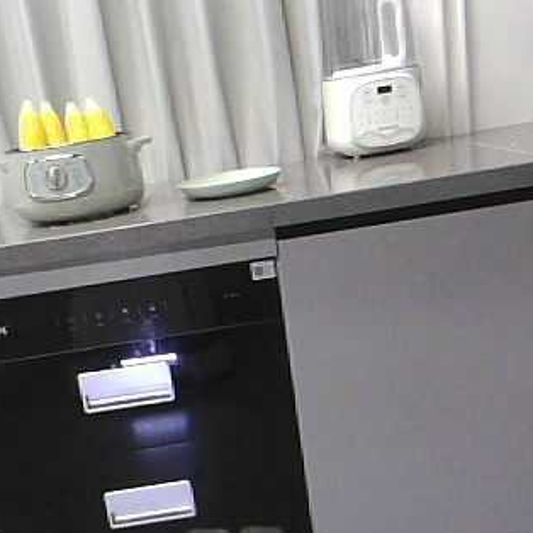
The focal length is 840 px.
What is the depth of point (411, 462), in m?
1.580
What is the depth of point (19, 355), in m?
1.480
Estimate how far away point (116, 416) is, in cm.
152.9
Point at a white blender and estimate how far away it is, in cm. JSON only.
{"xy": [374, 111], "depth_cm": 176.1}
